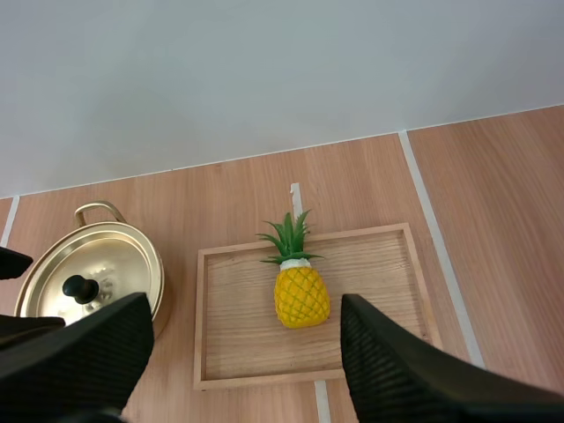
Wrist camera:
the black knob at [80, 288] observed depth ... 34.8 centimeters
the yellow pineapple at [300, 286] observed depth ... 34.7 centimeters
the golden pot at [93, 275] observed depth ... 37.9 centimeters
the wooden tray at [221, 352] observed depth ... 38.6 centimeters
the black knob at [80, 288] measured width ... 3.4 centimeters
